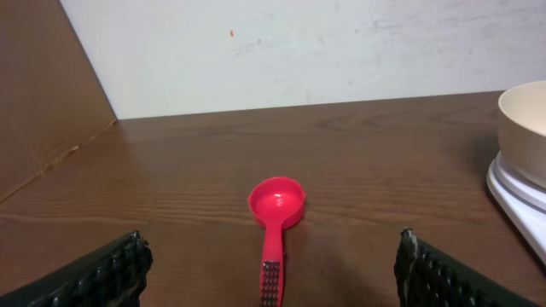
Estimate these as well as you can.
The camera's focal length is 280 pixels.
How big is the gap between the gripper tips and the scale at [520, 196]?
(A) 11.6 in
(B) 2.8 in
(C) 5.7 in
(A)
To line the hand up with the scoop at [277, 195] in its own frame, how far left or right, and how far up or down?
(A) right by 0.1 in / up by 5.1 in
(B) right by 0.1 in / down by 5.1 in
(B)
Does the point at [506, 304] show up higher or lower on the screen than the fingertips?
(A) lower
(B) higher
(A)
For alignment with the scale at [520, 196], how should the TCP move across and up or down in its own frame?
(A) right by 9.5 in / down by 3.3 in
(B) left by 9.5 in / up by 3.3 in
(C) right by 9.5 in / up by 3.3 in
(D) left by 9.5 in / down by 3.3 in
(A)
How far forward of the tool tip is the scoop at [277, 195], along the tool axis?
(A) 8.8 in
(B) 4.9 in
(A)
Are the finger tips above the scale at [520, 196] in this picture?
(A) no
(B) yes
(A)
